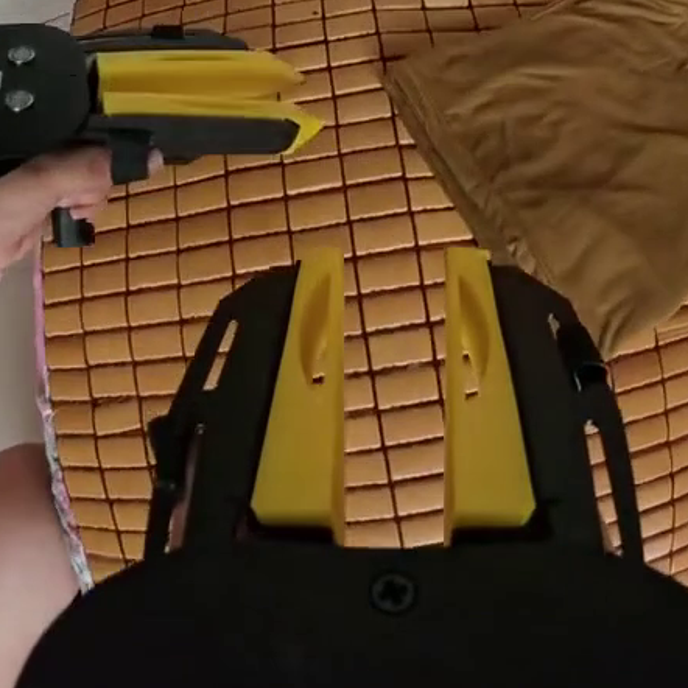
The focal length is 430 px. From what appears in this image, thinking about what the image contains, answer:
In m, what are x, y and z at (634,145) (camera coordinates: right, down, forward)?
(0.205, -0.133, 0.241)

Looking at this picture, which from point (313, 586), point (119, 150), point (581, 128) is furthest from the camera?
point (581, 128)

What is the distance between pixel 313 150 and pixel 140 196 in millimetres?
132

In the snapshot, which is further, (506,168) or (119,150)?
(506,168)

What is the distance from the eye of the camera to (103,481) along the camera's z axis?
29.7 cm

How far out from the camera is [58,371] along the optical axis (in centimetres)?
29.9

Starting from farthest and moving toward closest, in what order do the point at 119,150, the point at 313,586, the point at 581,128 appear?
the point at 581,128, the point at 119,150, the point at 313,586

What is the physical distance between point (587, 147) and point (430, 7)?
164 millimetres

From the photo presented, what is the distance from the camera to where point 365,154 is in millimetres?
271

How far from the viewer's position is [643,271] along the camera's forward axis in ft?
0.836

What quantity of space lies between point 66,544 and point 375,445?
0.258 m

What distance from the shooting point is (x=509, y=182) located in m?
0.259

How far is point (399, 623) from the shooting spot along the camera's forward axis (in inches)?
1.91

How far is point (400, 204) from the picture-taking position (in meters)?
0.270

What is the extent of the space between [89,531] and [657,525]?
0.421 meters

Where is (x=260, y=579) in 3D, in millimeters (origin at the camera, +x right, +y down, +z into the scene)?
(-11, 31, 54)

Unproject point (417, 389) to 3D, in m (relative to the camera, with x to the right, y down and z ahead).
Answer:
(0.045, 0.029, 0.273)

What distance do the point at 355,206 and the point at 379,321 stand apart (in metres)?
0.076

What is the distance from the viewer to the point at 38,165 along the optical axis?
133 mm

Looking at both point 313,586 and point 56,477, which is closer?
point 313,586

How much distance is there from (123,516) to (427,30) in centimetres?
42.4

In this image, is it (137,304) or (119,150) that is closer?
(119,150)

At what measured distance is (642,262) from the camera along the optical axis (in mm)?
253
